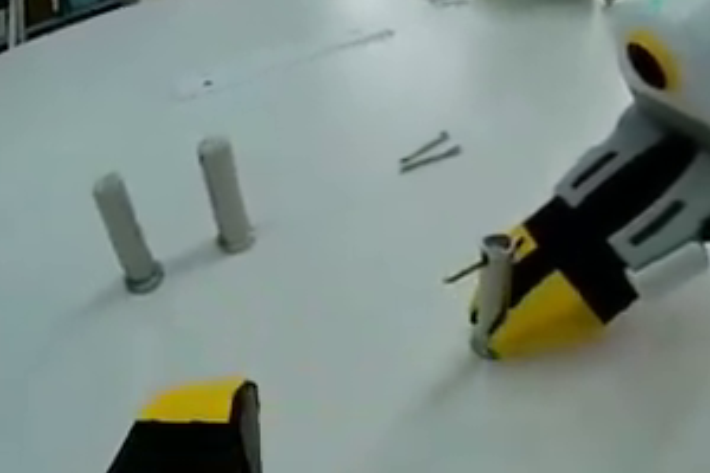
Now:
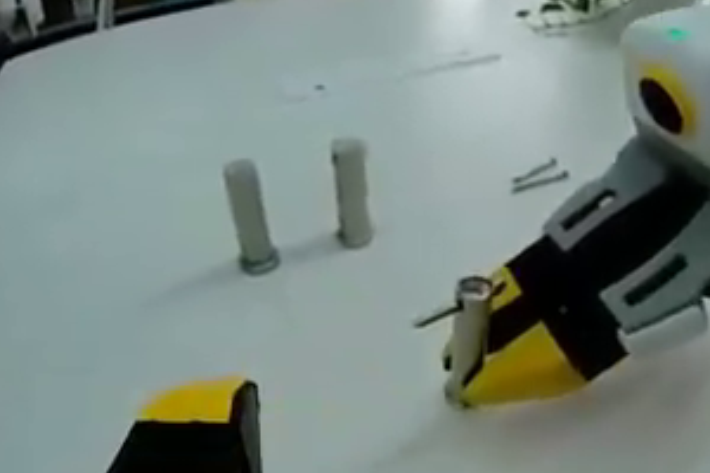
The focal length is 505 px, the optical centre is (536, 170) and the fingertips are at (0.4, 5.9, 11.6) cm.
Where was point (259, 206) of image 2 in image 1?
[133, 222]
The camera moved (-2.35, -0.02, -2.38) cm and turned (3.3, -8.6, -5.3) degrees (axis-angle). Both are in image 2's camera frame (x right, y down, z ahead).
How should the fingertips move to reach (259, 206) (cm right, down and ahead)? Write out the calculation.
Match in image 1: (133, 222)
Lens distortion: too large to triangulate
Estimated depth: about 24.6 cm
Right of the camera: about -15.2 cm
Down from the camera: about 2.0 cm
From the fingertips = (right, down, depth) - fingertips = (-15.2, 2.0, 24.6) - (0.4, 5.9, 11.6) = (-15.6, -3.9, 13.0) cm
Between the fingers? no
